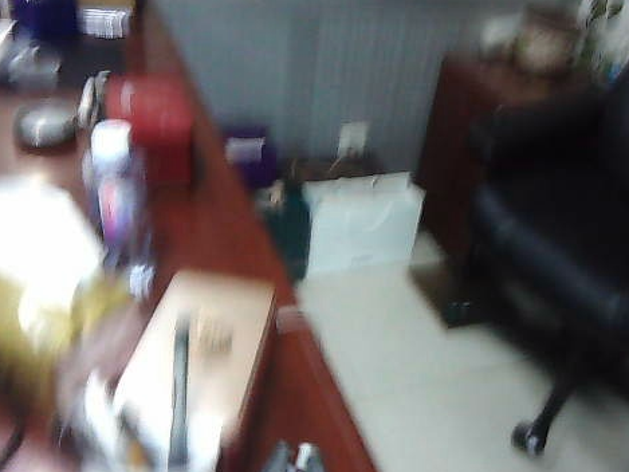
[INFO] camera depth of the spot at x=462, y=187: 178.3 cm
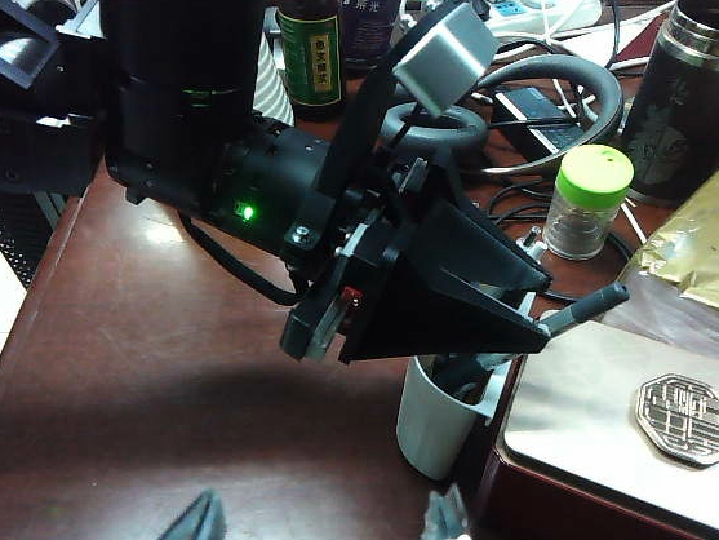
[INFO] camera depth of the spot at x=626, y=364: 29.6 cm
